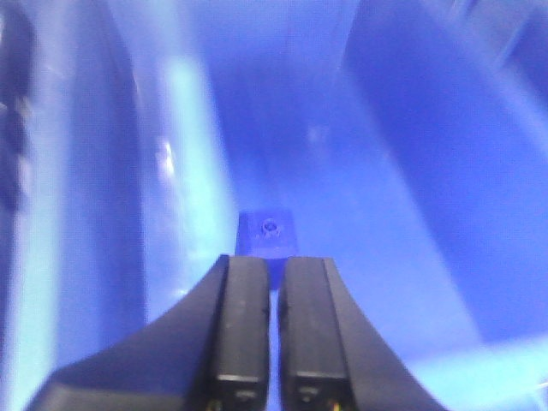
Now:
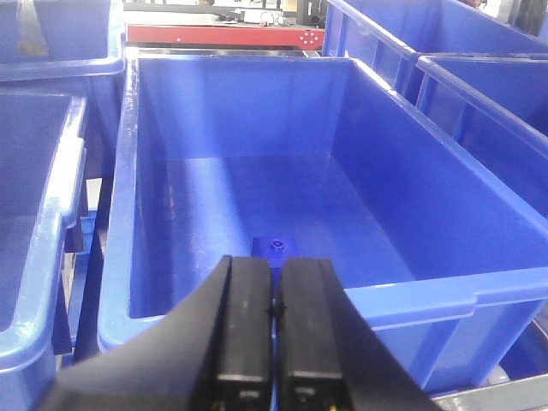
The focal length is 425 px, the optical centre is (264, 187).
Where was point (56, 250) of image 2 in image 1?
out of view
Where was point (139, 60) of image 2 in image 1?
out of view
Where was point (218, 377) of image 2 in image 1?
on the gripper
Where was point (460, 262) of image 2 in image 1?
[497, 248]
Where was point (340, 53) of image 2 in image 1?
out of view
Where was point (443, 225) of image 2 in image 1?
[482, 197]
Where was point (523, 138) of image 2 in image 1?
out of view
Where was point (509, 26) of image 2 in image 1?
out of view
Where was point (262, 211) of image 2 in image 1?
[250, 147]
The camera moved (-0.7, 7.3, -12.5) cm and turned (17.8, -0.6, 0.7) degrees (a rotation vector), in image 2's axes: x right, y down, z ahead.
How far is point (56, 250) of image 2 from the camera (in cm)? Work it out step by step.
Match in image 1: out of view, so can't triangulate
Depth by eye ~ 29.3 cm
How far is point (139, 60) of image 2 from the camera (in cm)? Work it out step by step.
Match in image 1: out of view, so can't triangulate
Depth by eye ~ 60.0 cm
